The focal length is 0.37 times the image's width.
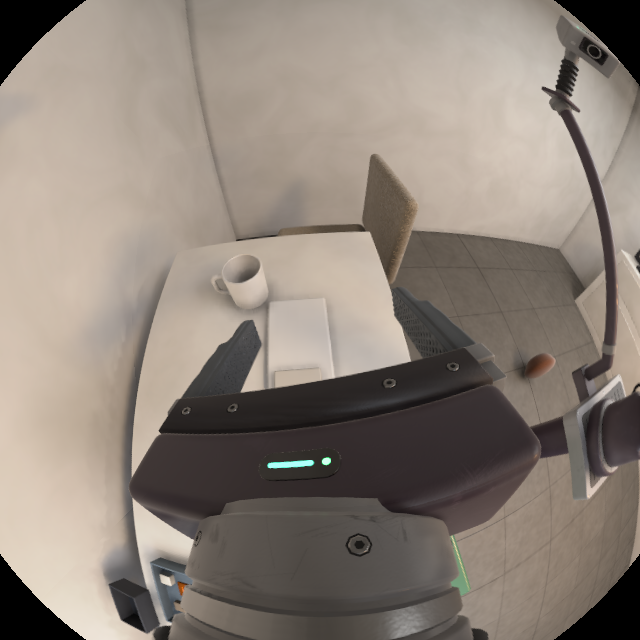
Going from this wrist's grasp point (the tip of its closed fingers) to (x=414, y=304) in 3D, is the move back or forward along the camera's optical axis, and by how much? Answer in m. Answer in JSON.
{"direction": "back", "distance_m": 0.049}

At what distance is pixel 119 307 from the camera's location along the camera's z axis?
0.524m

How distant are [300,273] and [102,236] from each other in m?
0.580

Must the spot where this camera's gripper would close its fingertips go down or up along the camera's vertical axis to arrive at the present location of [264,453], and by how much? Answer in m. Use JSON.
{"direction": "down", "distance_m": 0.034}

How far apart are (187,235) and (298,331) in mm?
873

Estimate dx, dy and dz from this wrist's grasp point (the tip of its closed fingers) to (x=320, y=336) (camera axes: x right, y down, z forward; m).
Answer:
(-0.002, 0.035, 0.299)

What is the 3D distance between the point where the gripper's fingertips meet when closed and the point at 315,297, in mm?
371

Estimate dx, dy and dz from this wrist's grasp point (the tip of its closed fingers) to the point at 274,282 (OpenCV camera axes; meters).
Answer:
(-0.115, -0.091, 0.392)

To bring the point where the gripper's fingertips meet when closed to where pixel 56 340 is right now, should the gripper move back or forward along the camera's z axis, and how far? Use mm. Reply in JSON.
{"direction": "forward", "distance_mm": 99}

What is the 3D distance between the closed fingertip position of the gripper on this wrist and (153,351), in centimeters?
50.3

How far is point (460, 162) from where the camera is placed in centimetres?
129.3

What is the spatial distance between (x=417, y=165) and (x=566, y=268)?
2.496 metres

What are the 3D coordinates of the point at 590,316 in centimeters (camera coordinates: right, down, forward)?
(279.8, -3.6, 131.3)

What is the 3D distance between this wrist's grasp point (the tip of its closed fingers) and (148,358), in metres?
0.508

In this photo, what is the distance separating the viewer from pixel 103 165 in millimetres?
368

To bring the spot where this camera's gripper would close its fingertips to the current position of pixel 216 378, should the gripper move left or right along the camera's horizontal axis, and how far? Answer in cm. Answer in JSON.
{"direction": "left", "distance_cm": 5.8}

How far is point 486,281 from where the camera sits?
1.601 metres

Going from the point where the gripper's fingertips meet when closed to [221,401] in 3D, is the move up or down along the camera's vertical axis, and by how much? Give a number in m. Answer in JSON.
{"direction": "down", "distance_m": 0.030}

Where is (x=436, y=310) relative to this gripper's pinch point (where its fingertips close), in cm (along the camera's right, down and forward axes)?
(6.2, -0.4, -6.3)

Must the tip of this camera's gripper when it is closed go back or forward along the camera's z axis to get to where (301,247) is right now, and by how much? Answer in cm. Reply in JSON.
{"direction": "forward", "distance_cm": 45.9}
